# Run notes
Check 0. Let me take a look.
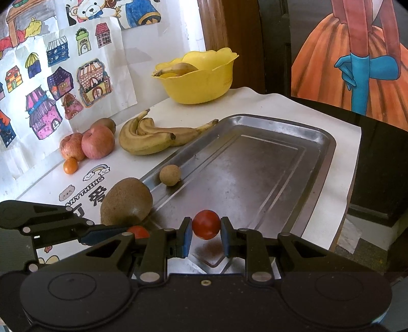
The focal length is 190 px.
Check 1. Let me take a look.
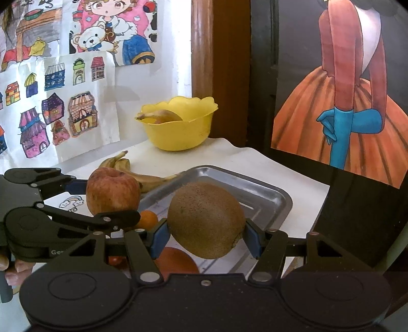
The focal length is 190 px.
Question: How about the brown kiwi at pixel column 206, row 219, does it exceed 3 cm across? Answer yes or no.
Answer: yes

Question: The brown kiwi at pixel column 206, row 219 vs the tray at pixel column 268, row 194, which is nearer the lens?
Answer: The closer one is the brown kiwi.

